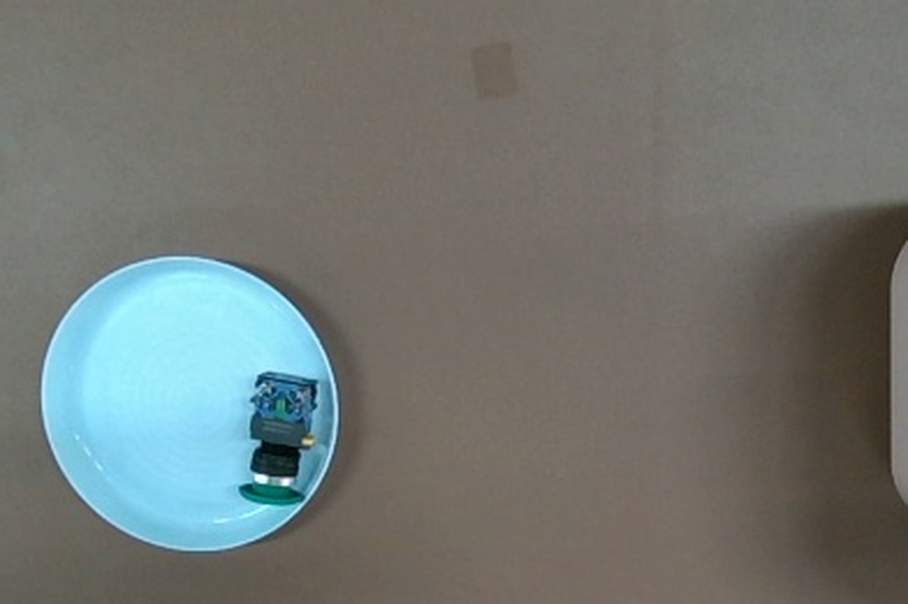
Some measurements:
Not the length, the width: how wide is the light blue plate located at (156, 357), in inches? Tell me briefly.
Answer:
The width across the light blue plate located at (156, 357) works out to 7.3 in.
